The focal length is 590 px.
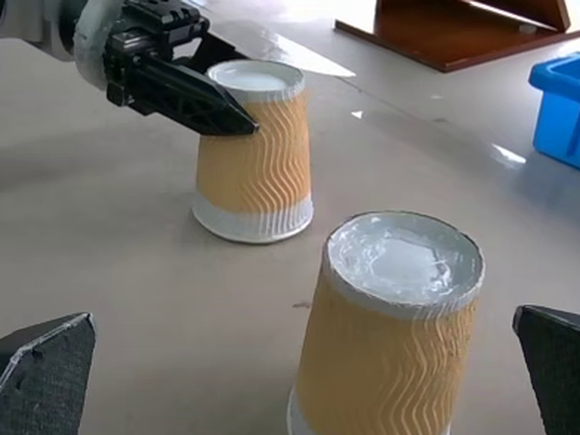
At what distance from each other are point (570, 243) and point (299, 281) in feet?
0.56

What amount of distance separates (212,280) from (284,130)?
0.09m

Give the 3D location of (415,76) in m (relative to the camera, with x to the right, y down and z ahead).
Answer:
(0.119, -0.135, 0.581)

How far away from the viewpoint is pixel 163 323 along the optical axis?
11.10 inches

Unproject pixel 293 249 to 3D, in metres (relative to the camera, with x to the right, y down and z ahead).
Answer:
(0.002, 0.019, 0.338)

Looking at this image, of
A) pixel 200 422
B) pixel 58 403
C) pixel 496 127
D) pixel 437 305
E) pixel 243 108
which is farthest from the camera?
pixel 496 127

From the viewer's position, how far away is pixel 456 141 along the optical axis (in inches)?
18.25

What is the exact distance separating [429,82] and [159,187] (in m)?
0.31

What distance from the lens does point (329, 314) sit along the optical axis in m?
0.20

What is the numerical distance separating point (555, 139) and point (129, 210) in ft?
1.01

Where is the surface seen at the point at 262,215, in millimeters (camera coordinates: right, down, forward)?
(-16, -1, 335)

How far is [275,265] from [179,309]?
0.205ft

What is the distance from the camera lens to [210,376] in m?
0.26

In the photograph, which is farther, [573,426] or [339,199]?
[339,199]

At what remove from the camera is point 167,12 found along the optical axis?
33.0cm

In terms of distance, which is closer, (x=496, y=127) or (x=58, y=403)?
(x=58, y=403)

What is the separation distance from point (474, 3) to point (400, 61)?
212 millimetres

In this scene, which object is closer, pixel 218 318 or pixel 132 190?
pixel 218 318

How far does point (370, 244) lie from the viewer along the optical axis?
0.673ft

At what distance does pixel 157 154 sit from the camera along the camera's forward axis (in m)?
0.41

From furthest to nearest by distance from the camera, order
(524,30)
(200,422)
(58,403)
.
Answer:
(524,30) → (200,422) → (58,403)

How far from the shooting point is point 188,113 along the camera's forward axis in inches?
12.59

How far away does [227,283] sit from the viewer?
31.0 cm
